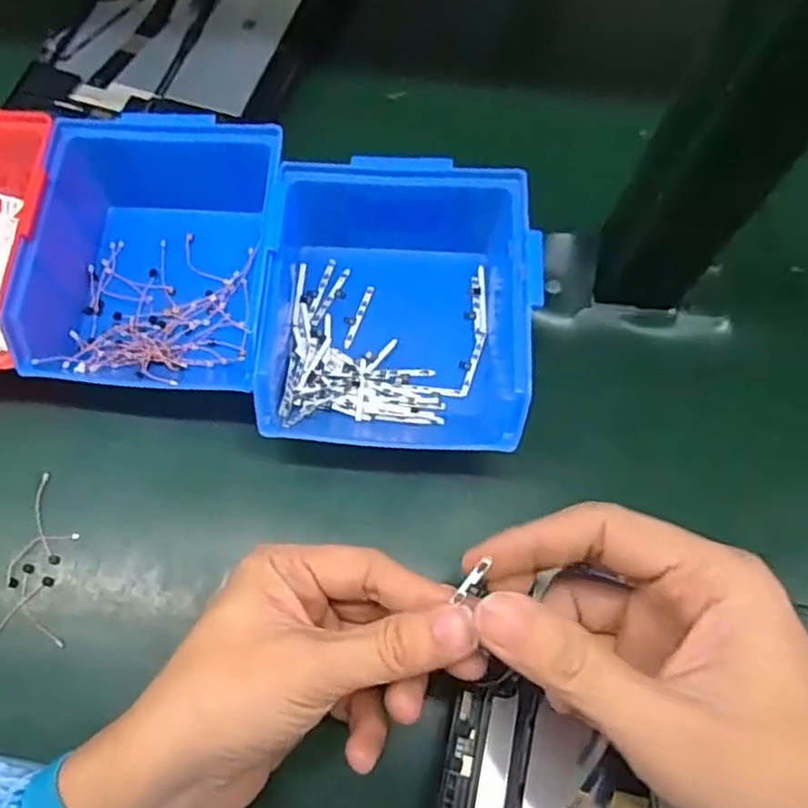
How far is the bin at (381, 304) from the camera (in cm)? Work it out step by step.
Endpoints: (398, 159), (398, 449)
Physical span ≈ 14.6 cm
Span in pixels = 449 − 159 = 290 px
Focal length ≈ 680 px
Depth = focal length × physical span / span in pixels = 680 × 14.6 / 290 = 34.2 cm
